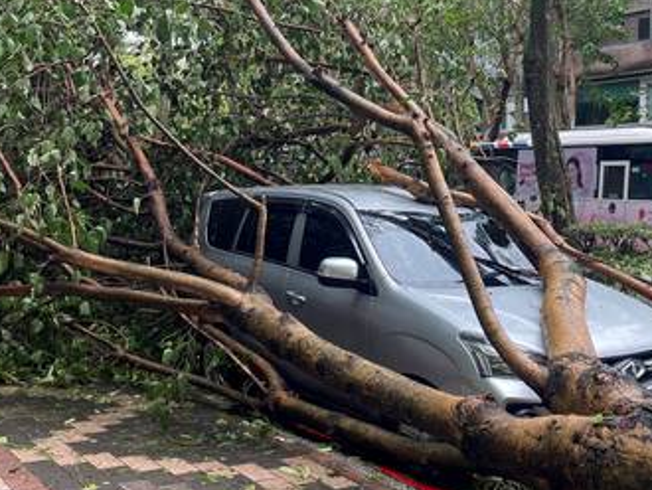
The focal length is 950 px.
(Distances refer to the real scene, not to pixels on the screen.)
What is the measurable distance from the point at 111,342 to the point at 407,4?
15.0ft

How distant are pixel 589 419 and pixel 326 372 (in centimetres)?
171

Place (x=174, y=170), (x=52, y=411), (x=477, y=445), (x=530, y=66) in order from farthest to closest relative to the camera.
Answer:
(x=530, y=66), (x=174, y=170), (x=52, y=411), (x=477, y=445)

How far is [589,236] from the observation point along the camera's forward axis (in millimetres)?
16833

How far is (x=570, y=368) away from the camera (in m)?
3.88

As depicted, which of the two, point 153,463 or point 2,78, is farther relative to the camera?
point 2,78

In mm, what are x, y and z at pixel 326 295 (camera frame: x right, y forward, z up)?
(10, 5662, -294)

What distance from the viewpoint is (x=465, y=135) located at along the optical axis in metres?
8.27

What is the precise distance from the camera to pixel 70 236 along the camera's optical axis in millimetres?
6209

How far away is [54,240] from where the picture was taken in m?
6.08

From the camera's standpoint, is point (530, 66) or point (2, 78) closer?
point (2, 78)

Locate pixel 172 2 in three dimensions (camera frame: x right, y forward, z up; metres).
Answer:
(-1.08, 6.65, 1.70)

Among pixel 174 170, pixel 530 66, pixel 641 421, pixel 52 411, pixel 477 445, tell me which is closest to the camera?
pixel 641 421

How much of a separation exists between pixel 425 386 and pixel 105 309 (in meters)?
3.04

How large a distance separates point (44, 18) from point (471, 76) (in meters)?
4.94

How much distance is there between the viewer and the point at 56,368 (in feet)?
21.2

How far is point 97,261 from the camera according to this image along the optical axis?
19.5 ft

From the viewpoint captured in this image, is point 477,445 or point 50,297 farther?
point 50,297

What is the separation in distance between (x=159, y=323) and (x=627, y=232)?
11170mm

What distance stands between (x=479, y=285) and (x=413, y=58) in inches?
156

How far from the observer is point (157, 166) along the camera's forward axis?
7659 millimetres

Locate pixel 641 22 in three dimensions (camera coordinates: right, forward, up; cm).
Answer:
(1091, 3168, 768)

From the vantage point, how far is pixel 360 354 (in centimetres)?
532
